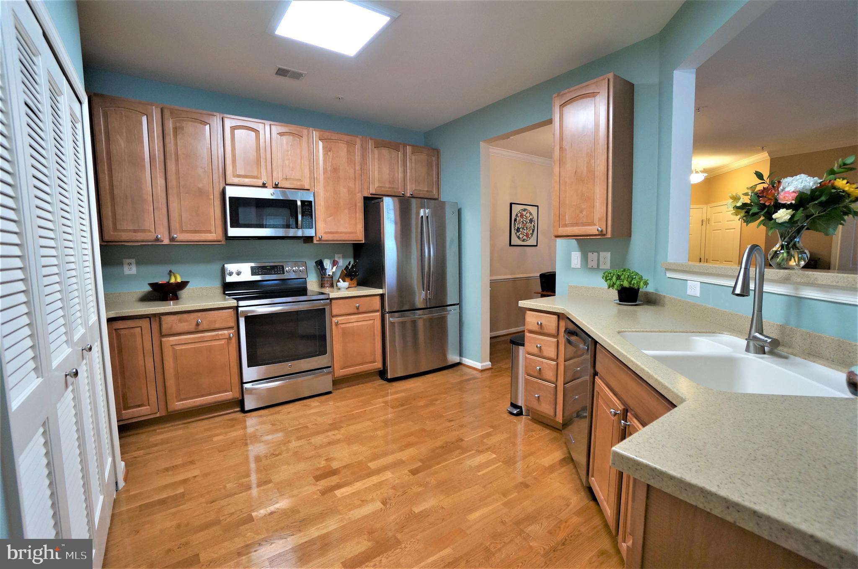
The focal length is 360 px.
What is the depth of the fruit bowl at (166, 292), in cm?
305.6
